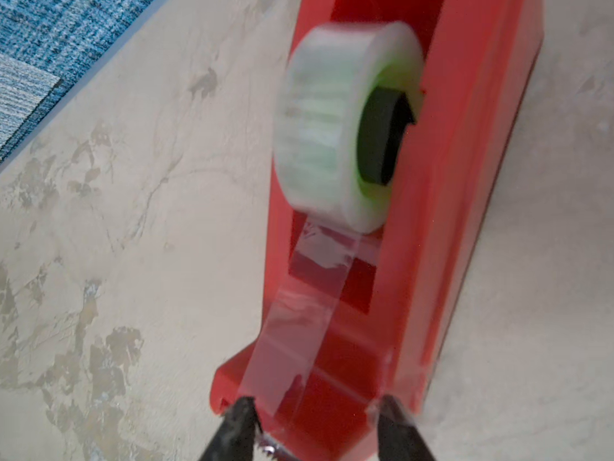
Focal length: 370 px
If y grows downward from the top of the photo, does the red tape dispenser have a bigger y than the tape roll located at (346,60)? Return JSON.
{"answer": "yes"}
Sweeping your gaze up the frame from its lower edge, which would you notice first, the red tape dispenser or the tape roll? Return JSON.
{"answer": "the red tape dispenser"}
